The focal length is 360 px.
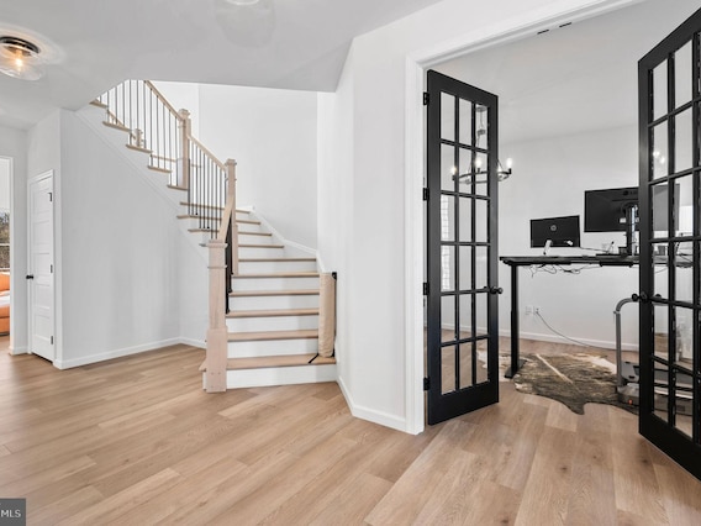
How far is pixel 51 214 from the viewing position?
365cm

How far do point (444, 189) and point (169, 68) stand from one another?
7.79 ft

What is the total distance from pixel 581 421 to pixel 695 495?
76 centimetres

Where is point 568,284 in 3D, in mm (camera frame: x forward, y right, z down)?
(4746, 2795, 280)

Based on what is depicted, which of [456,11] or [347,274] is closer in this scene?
[456,11]

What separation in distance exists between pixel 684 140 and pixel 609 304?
3085 millimetres

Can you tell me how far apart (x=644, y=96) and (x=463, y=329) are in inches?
69.0

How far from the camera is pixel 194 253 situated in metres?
4.48

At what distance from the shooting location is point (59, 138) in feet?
11.7

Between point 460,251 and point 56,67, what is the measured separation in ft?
11.4

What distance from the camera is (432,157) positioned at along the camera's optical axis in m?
2.35

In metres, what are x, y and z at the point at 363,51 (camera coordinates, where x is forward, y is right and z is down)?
(2.44, 0.08, -1.44)

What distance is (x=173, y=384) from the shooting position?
10.1ft

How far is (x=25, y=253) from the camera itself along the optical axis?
4.07m

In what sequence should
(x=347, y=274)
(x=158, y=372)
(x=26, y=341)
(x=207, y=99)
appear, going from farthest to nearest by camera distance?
1. (x=207, y=99)
2. (x=26, y=341)
3. (x=158, y=372)
4. (x=347, y=274)

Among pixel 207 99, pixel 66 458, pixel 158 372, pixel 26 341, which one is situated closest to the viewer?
pixel 66 458

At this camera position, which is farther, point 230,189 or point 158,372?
point 230,189

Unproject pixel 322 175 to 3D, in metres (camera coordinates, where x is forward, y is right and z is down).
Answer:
(4.47, -0.35, -1.09)

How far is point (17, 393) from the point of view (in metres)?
2.87

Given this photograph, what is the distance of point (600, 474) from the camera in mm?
1851

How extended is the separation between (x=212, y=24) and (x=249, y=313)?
2360 millimetres

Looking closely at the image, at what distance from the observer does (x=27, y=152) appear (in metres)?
4.09

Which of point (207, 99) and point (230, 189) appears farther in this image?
point (207, 99)
